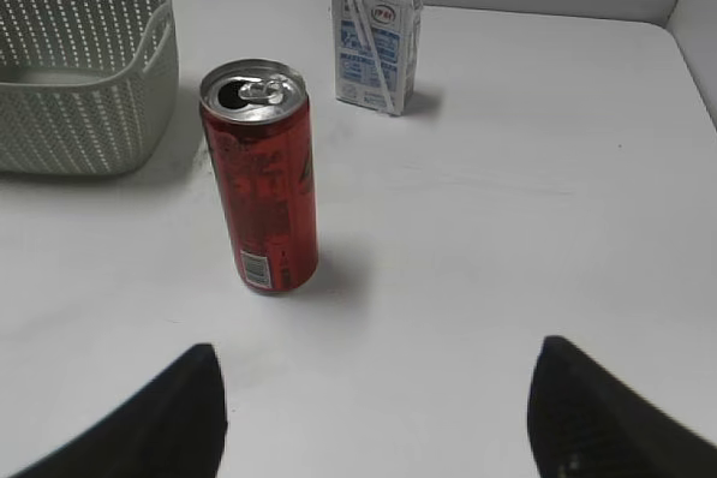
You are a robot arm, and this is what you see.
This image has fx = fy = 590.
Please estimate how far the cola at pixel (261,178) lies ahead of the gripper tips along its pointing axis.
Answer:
~0.198 meters
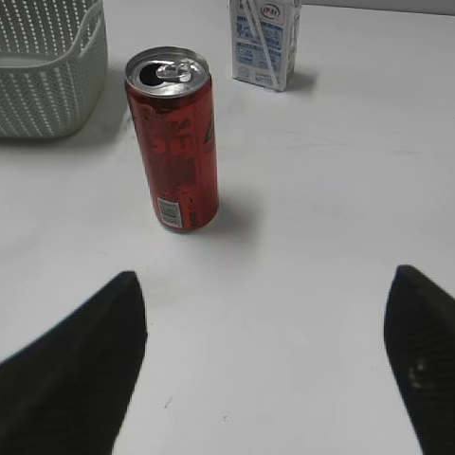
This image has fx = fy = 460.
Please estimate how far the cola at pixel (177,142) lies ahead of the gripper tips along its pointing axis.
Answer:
~0.199 meters
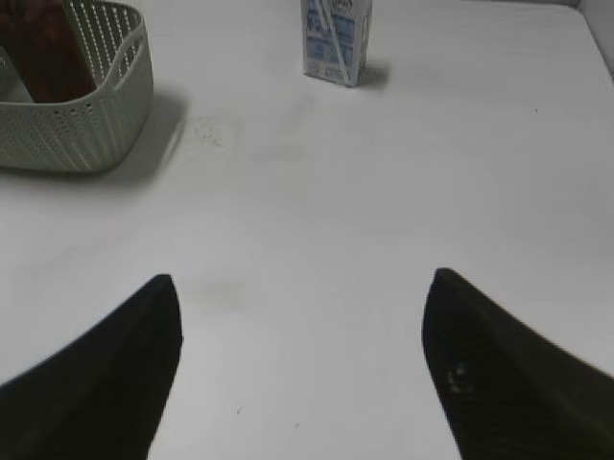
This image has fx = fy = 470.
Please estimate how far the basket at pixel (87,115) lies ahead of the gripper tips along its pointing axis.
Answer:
~0.260 meters
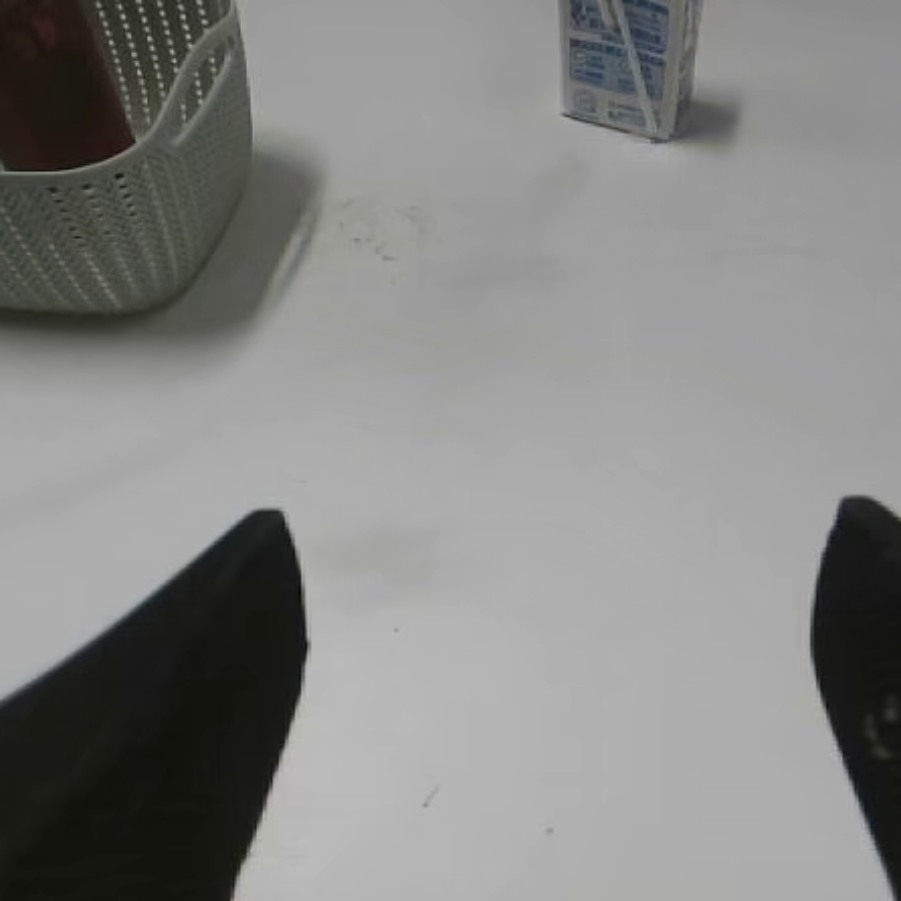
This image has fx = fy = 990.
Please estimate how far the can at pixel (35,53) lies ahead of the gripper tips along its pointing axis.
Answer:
~0.296 meters
